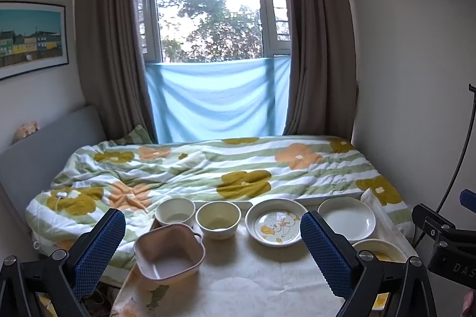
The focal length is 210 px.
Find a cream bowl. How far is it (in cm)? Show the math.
Pixel: (218, 219)
Edges: (196, 220), (239, 220)
Size in the image = 239 - 196 = 43 px
Actual size ~ 12.0 cm
Depth = focal length * actual size / size in the image = 210 * 12.0 / 43 = 58.6 cm
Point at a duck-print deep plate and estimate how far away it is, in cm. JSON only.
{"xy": [276, 222], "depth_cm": 56.9}
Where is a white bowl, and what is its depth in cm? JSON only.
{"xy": [175, 211], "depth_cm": 63.4}
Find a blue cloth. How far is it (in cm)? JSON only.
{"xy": [217, 101], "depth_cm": 157.6}
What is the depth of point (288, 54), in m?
1.371
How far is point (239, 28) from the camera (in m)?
1.324
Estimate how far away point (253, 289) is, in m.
0.390
